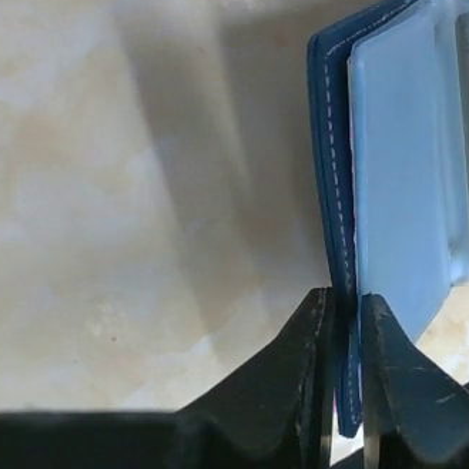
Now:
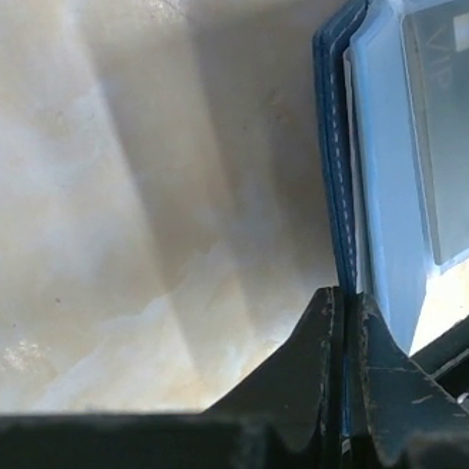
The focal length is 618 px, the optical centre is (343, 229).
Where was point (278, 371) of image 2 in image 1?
on the gripper
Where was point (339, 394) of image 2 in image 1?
on the gripper
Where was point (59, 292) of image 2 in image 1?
[115, 332]
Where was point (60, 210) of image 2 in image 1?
[118, 259]
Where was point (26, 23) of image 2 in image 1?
[89, 92]
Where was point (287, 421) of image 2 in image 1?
on the gripper
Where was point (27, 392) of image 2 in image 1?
hidden
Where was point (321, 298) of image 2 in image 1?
on the gripper
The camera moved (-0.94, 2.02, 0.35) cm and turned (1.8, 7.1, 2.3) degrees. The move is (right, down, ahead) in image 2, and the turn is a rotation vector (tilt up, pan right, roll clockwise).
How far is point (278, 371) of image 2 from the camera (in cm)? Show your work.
Match in image 1: it moves with the camera, so can't triangulate
Depth ≈ 9.4 cm
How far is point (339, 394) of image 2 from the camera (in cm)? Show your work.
Match in image 1: it moves with the camera, so can't triangulate
Depth ≈ 8.8 cm
